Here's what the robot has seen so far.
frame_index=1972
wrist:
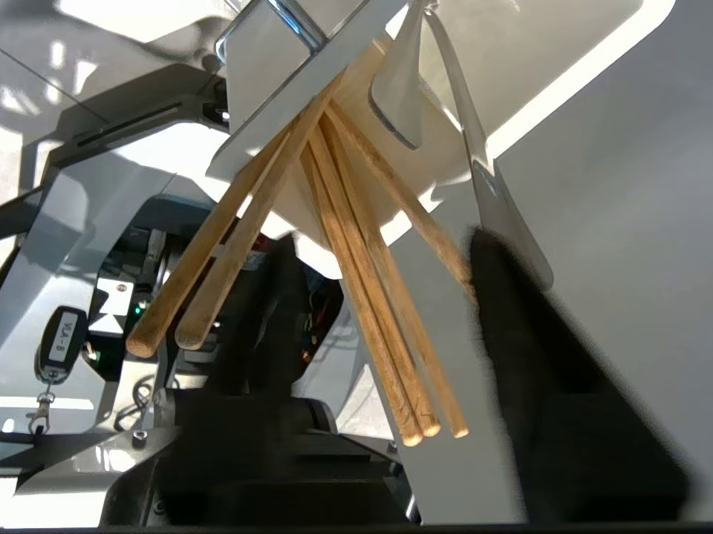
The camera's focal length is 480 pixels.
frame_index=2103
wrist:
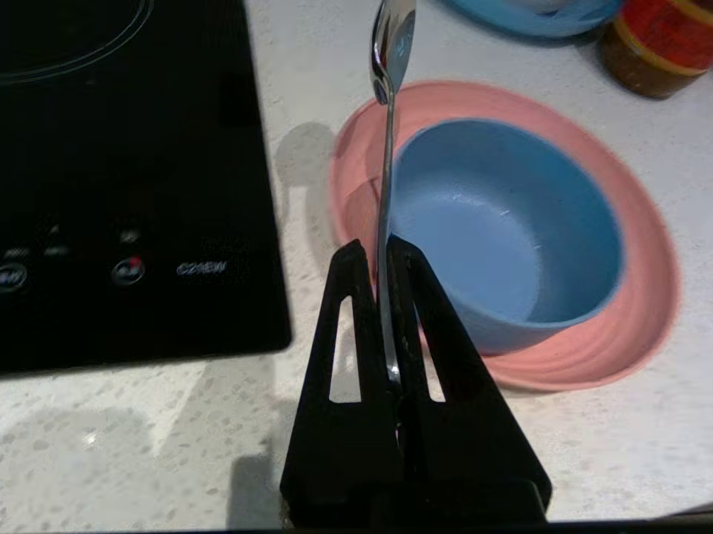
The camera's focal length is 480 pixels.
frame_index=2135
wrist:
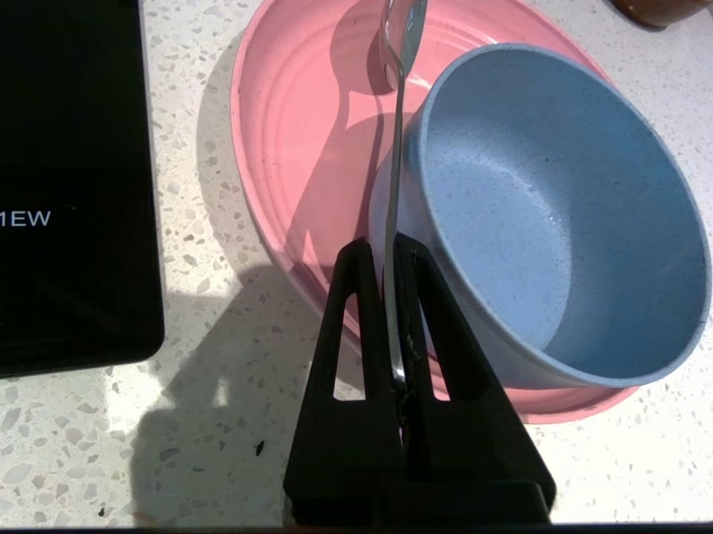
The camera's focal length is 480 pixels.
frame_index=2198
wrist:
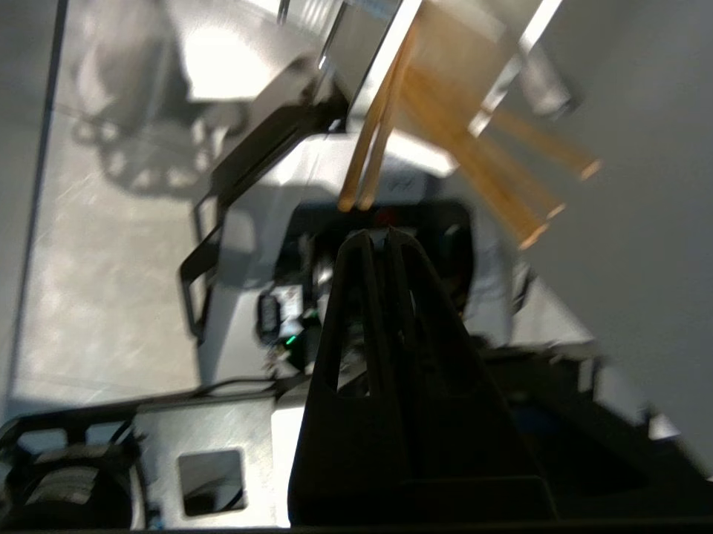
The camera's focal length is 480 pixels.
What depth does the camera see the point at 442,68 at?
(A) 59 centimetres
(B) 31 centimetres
B

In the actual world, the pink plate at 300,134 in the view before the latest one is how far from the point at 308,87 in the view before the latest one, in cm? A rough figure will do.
2 centimetres.

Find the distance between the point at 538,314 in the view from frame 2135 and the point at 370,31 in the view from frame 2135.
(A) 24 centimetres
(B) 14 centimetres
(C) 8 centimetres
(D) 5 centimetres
B

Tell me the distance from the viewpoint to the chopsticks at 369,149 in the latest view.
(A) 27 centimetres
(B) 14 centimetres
A

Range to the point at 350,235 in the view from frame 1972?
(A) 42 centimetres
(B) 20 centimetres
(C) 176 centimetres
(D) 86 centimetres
B

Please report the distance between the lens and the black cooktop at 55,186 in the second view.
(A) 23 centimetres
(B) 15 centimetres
A

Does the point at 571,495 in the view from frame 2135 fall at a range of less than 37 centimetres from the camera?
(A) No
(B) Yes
B

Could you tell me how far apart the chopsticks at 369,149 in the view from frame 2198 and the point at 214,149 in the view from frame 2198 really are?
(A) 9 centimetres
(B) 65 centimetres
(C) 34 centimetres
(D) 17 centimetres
B

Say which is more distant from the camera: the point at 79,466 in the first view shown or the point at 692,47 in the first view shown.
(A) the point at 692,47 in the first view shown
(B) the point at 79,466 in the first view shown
B

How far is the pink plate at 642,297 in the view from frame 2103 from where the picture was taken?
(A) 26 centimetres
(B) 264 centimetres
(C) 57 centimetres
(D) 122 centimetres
A

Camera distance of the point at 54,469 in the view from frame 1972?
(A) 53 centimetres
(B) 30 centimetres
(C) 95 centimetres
B

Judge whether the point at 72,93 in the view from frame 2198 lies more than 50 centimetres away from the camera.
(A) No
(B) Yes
B

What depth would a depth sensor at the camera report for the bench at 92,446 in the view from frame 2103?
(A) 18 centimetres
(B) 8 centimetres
A

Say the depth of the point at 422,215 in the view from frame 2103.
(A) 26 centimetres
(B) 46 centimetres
A

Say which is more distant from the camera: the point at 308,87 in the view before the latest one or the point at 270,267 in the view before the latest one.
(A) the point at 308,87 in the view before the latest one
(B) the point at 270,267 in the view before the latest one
A

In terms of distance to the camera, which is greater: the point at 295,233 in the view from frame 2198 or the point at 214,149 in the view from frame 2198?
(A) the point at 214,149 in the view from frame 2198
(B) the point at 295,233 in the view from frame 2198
A

